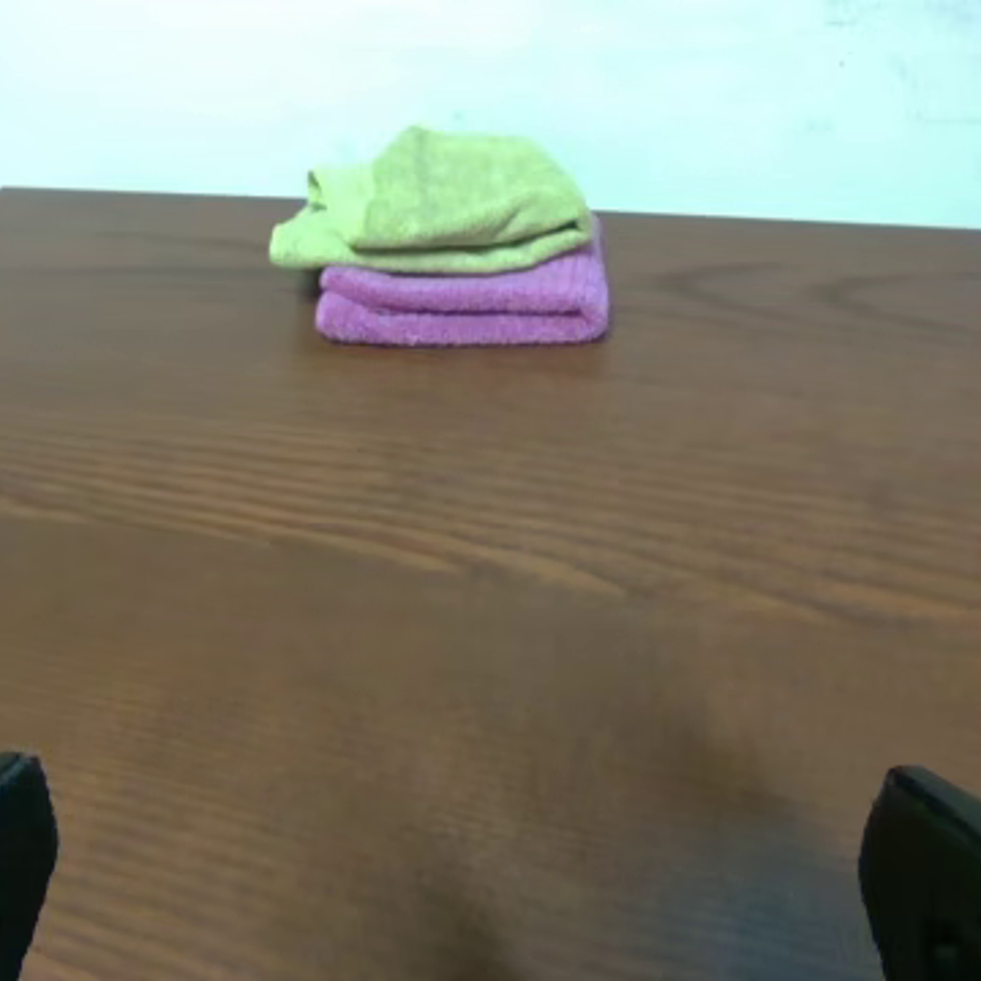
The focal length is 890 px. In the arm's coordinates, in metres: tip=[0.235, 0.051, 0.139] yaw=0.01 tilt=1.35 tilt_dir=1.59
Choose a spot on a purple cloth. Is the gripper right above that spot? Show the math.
Purple cloth: at (538, 303)
Where the gripper would land: below the image
Error right in the image: about 0.038 m
Error up in the image: about 0.349 m
Image right, in the arm's axes = (cos(yaw), sin(yaw)) = (cos(0.01), sin(0.01)) = (1.000, 0.010)
Image up, in the arm's axes = (-sin(yaw), cos(yaw)) = (-0.010, 1.000)
Move = error right * image right + error up * image up = 0.038 * (1.000, 0.010) + 0.349 * (-0.010, 1.000) = (0.035, 0.349) m
Goal = tip + move = (0.235, 0.051) + (0.035, 0.349) = (0.270, 0.400) m
Distance to move = sqrt(0.035^2 + 0.349^2) = 0.351 m
Lined up (within 0.02 m)? 0.351 >= 0.02, so no
